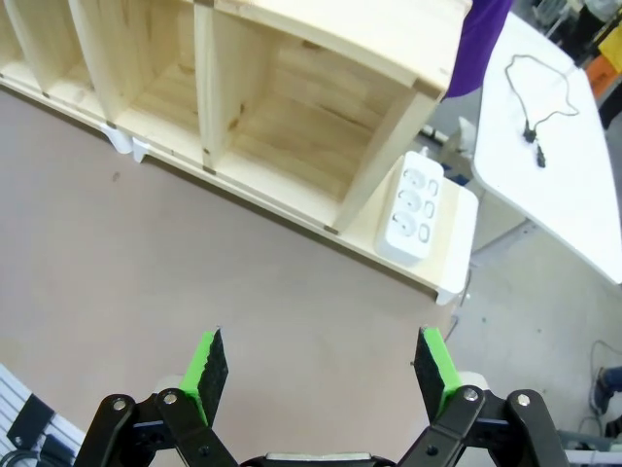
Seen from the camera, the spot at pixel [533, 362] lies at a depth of 60.8 in.
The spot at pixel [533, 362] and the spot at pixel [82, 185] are 79.6 in apart.
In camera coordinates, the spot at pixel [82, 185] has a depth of 19.0 in.
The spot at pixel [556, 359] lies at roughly 62.5 in from the camera.
